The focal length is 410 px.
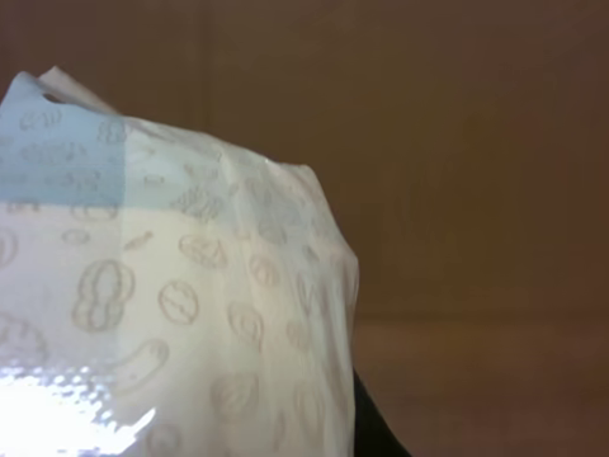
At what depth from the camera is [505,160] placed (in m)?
0.414

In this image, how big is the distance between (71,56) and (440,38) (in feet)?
0.945

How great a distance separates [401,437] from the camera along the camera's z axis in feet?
1.438

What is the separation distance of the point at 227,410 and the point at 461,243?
46.8 cm

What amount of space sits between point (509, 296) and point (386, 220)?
0.783 ft

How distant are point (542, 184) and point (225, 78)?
344 mm

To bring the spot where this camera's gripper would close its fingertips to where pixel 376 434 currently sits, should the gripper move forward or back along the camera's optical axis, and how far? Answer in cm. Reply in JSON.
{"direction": "back", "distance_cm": 3.4}

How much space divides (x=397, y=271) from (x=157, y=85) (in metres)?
0.334

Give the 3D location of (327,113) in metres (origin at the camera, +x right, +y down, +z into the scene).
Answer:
(0.020, -0.100, 0.360)

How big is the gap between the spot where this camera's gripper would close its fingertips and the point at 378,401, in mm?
413

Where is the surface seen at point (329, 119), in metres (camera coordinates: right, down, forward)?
(0.022, -0.096, 0.364)

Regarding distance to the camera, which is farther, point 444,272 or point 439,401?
point 444,272

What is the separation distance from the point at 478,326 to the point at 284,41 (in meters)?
0.445

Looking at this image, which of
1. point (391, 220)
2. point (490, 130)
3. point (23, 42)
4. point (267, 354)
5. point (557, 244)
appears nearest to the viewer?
point (267, 354)

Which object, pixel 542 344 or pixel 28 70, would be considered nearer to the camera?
pixel 28 70

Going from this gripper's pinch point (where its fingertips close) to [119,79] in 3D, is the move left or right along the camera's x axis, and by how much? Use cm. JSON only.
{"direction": "left", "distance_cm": 14.4}

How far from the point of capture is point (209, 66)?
0.323 metres

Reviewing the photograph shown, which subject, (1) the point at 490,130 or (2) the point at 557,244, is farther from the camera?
(2) the point at 557,244

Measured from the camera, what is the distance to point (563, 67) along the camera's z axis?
358mm

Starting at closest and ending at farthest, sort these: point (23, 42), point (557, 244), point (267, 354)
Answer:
point (267, 354)
point (23, 42)
point (557, 244)

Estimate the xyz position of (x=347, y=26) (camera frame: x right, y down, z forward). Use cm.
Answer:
(3.3, -15.6, 31.5)

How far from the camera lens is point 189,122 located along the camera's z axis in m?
0.351

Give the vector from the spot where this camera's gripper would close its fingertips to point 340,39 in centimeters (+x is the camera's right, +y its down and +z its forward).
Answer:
(3.0, -18.2, 22.6)

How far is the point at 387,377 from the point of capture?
49.0cm

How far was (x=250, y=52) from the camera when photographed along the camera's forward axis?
32.0cm

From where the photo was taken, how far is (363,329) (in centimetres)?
53.9

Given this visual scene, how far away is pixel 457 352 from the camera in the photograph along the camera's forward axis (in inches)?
20.69
